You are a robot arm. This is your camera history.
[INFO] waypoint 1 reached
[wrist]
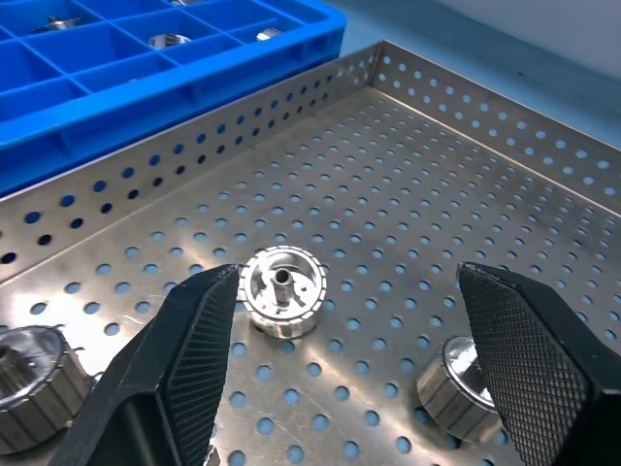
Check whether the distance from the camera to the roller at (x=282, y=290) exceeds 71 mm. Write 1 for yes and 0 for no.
1

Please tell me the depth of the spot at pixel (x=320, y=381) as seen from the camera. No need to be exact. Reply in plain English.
174 mm.

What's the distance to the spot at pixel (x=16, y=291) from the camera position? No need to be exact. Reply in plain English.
I'd estimate 181 mm.

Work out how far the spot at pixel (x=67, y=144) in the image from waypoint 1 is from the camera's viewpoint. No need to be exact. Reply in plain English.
185 mm or so.

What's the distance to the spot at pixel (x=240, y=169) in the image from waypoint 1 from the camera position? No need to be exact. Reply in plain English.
264 mm, roughly.

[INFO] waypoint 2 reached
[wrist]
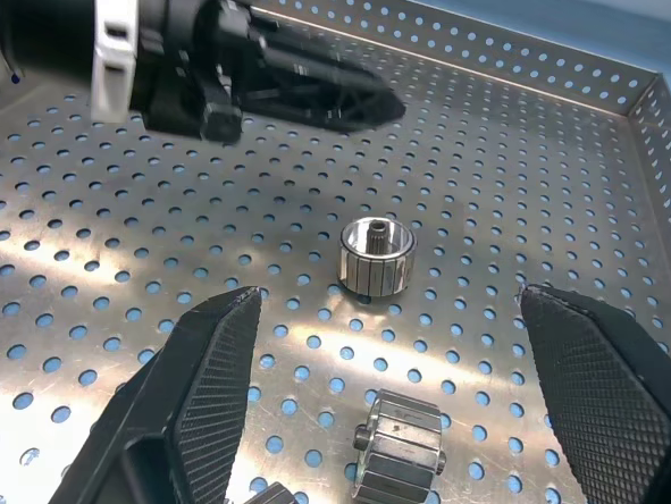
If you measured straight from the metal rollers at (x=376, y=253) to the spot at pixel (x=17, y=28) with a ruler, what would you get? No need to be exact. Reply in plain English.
Straight line: 158 mm.

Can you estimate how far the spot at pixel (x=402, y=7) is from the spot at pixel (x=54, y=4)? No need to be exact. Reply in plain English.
Straight line: 319 mm.

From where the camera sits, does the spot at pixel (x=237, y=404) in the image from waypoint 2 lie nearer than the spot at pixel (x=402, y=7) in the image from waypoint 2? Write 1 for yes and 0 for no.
1

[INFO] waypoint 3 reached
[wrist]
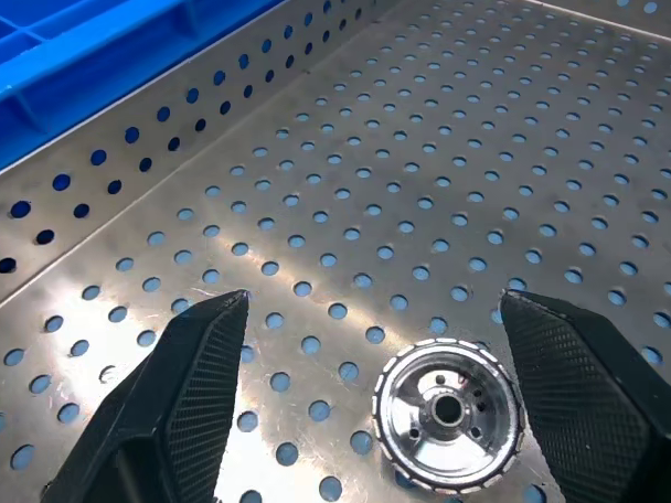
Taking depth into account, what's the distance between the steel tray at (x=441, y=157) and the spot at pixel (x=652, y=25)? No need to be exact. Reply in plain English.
Somewhere around 189 mm.

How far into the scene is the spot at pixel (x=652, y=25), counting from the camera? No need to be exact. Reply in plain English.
About 279 mm.

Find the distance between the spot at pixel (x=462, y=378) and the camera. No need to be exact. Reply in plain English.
It's 141 mm away.

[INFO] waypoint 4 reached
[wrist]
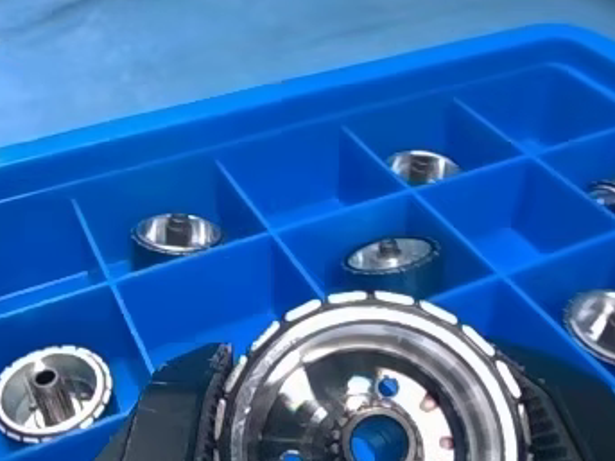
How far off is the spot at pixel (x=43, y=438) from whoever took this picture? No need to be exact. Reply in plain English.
185 mm, roughly.

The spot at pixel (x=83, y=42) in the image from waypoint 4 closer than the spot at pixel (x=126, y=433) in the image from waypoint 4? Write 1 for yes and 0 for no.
0

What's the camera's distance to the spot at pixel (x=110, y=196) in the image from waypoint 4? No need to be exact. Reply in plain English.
That's 253 mm.

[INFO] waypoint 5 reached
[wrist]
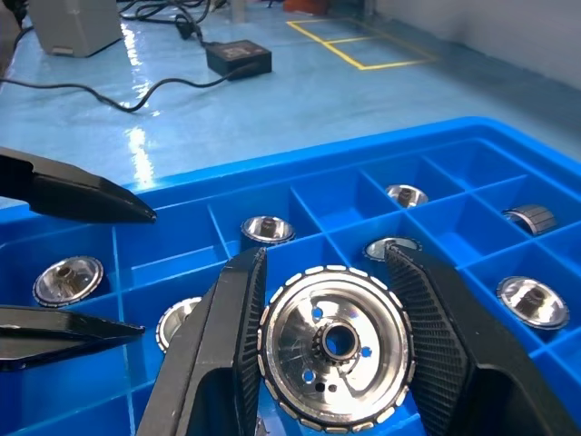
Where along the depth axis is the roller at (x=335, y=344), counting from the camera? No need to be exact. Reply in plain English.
Estimated at 81 mm.

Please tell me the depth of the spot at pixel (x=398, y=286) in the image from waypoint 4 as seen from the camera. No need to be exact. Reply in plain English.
The camera is 233 mm from the spot at pixel (x=398, y=286) in the image from waypoint 4.

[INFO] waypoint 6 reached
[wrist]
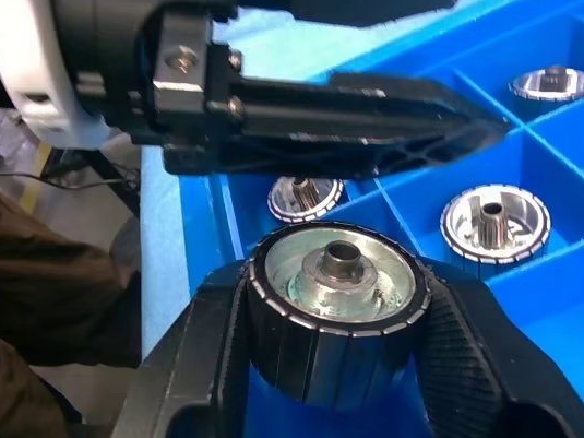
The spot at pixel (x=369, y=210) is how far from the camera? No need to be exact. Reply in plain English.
That's 161 mm.

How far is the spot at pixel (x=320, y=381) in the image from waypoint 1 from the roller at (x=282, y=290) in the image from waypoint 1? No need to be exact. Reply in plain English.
It comes to 44 mm.

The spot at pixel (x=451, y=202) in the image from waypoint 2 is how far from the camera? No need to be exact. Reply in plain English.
Its depth is about 287 mm.

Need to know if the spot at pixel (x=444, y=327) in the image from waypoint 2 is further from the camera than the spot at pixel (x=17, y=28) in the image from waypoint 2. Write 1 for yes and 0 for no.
1

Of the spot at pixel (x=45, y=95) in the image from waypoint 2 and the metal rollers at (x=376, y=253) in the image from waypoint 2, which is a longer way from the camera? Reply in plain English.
The spot at pixel (x=45, y=95) in the image from waypoint 2, it's more distant.

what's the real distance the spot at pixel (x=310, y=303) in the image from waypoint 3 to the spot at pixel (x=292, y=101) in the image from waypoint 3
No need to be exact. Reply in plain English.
The distance is about 125 mm.

